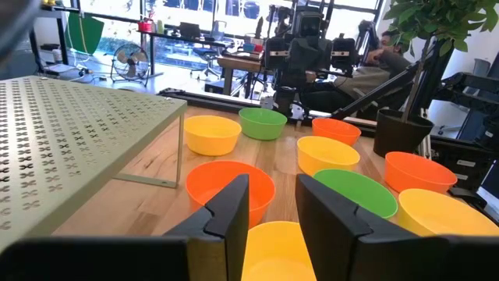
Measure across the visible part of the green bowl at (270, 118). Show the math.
True size ≈ 9.9 cm
Opposite edges: (241, 121), (283, 127)
Apparent size = sqrt((283 - 241)^2 + (127 - 121)^2) = 42 px
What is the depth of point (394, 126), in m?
0.568
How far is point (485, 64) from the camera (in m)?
2.863
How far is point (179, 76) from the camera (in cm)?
473.7
